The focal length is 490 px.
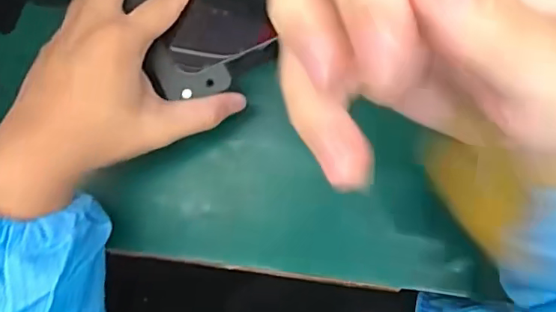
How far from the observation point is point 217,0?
37.5cm

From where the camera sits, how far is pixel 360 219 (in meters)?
0.435

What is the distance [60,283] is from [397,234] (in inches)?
9.91

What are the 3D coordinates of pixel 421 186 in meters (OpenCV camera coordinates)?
(0.129, 0.027, 0.420)

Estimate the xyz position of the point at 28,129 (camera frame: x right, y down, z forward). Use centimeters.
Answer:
(-14.6, -1.9, 32.8)

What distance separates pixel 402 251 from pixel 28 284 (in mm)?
269

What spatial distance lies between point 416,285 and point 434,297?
2.4 centimetres

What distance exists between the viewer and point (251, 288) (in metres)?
0.419

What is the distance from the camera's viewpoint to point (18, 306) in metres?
0.302

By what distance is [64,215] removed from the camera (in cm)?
32.3

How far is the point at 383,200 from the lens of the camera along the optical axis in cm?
43.1

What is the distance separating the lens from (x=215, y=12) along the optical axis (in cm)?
37.8

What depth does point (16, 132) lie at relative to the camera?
32.7 cm

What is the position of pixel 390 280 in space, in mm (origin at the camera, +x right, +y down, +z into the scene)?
(100, 107, 423)

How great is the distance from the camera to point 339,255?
436 millimetres
